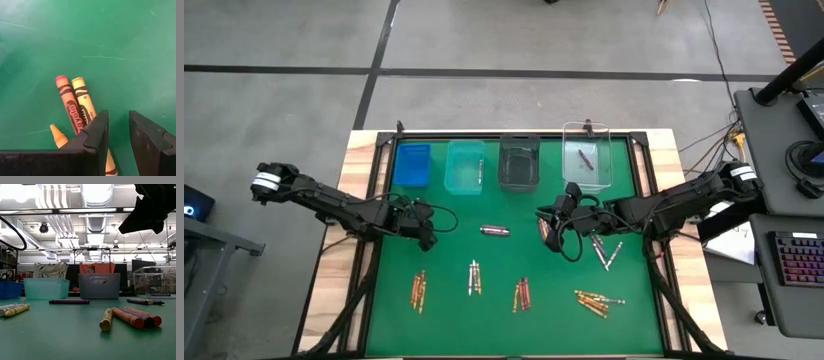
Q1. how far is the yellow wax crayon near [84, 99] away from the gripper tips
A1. 2.8 cm.

